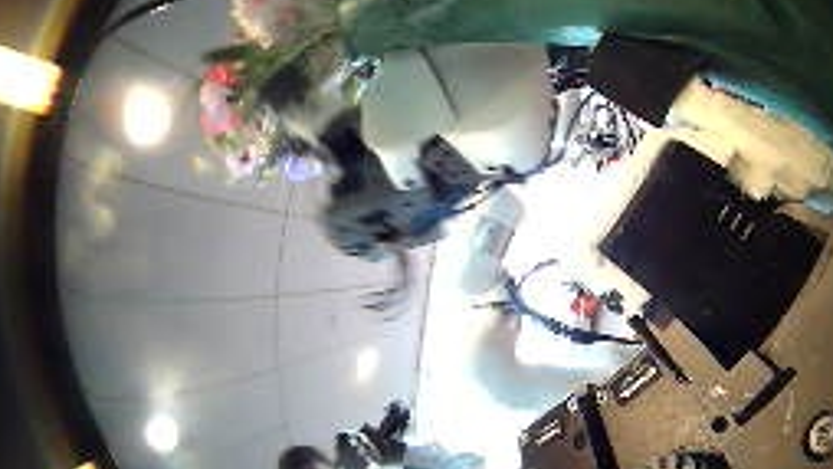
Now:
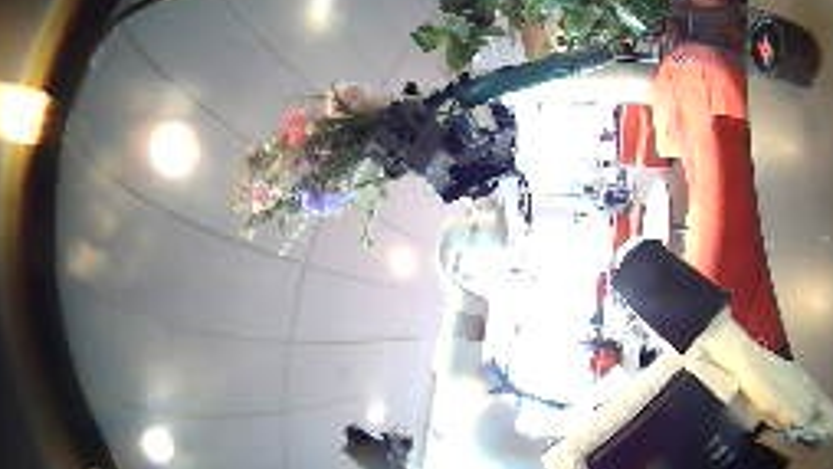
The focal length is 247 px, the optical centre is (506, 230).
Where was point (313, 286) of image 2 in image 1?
[295, 235]
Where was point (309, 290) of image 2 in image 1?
[292, 239]
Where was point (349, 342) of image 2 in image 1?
[336, 289]
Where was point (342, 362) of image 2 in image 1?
[330, 310]
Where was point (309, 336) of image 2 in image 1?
[295, 286]
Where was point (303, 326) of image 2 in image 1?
[288, 277]
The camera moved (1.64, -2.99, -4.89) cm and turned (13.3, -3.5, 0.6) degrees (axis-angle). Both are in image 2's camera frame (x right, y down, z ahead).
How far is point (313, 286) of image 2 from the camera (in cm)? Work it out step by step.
In image 1: (295, 235)
Lens distortion: too large to triangulate
Depth ≈ 148.1 cm
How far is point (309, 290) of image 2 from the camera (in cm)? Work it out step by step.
In image 1: (292, 239)
Lens distortion: too large to triangulate
Depth ≈ 145.2 cm
